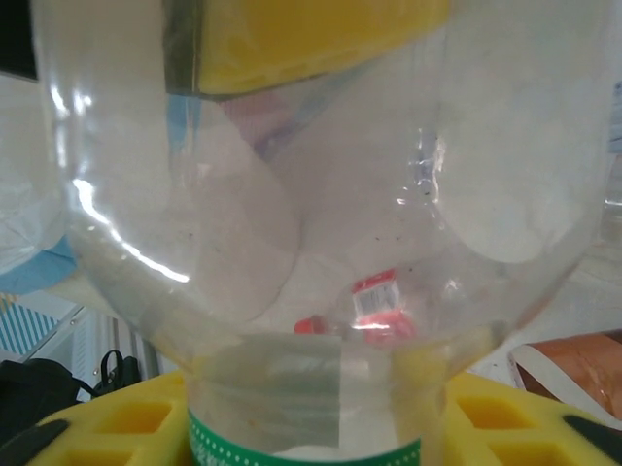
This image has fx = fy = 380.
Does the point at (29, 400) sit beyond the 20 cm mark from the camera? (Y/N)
Y

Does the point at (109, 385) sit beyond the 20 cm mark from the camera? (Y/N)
Y

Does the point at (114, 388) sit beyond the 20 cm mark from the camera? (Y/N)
Y

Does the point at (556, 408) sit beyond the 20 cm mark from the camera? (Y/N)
N

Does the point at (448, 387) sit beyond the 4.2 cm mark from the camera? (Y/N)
Y

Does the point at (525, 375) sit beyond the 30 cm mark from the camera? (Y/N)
N

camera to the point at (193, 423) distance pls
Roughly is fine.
6 cm

